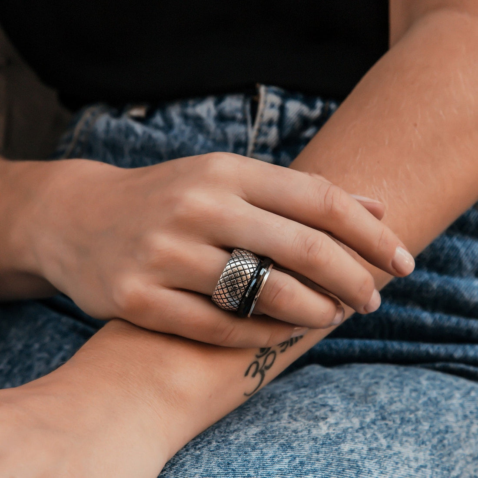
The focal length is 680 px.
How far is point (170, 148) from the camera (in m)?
0.332
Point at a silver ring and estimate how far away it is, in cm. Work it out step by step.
Pixel: (235, 279)
Opposite edges: (221, 308), (248, 250)
Apparent size = √((248 − 221)² + (308 − 250)²) = 64 px
Physical size ≈ 2.1 cm
Distance from the camera = focal length × physical size ÷ apparent size = 680 × 2.1 ÷ 64 = 22.3 cm
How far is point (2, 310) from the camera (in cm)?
33.1
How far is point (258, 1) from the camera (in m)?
0.326
